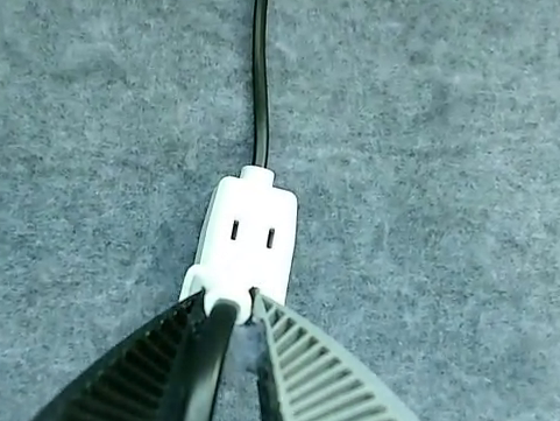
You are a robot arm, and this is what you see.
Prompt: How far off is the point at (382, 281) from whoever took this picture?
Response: Somewhere near 20.2 centimeters.

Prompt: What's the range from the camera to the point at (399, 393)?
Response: 20.0 centimeters or so.

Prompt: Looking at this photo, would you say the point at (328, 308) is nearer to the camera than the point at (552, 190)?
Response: Yes

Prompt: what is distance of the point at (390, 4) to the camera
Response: Roughly 21.5 centimeters from the viewpoint.

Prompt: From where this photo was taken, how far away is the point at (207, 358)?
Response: That's 11.2 centimeters.

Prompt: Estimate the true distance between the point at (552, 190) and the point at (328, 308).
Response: 10.9 centimeters

